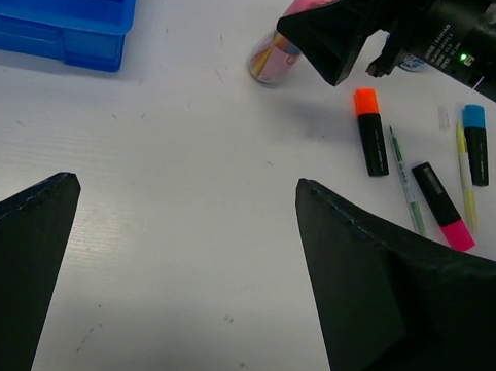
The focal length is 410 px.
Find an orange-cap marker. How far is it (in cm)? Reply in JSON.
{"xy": [373, 133], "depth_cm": 46.2}
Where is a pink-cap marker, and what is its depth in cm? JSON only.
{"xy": [445, 207], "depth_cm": 45.5}
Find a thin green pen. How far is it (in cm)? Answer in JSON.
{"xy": [405, 182], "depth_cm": 46.7}
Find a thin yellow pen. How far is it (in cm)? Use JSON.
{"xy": [465, 178], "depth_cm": 48.9}
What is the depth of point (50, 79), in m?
0.40
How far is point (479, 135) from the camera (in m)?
0.50
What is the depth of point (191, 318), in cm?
36.5
